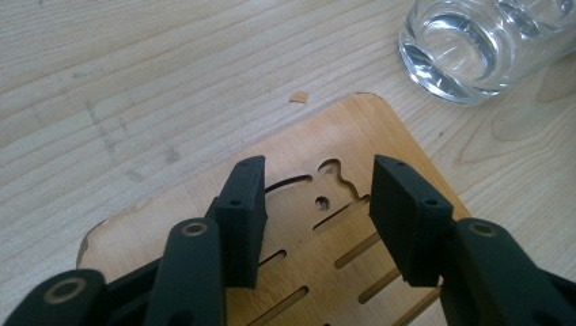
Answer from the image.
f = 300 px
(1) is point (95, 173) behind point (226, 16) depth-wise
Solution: no
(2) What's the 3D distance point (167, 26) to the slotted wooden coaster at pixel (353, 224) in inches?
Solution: 5.1
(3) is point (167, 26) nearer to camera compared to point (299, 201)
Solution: no
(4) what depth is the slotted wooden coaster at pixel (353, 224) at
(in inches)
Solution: 4.7
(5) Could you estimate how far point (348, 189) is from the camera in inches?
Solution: 4.9
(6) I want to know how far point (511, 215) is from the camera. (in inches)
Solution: 5.5
